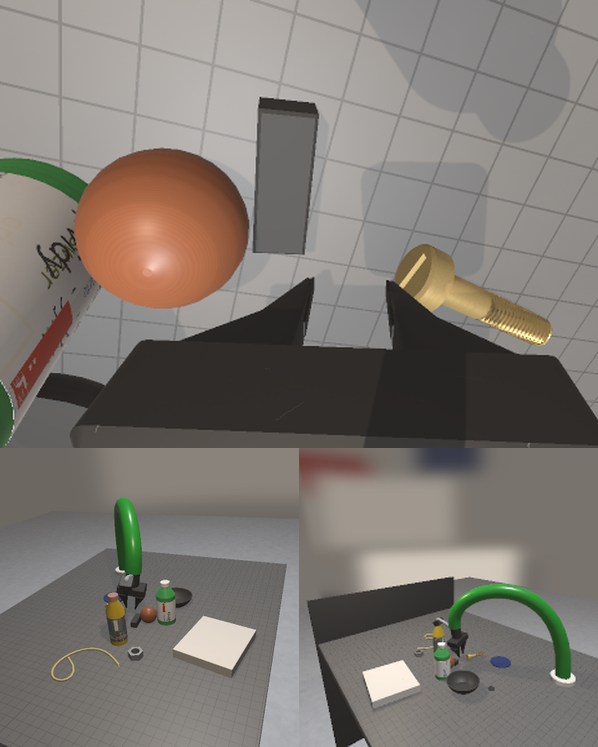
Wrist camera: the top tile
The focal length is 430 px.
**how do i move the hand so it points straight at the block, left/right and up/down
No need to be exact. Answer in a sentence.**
To face the block head-on, the hand should translate 2 cm to the left and 4 cm up.

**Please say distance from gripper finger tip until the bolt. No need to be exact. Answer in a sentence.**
From the end effector fingertips to the bolt it is 4 cm.

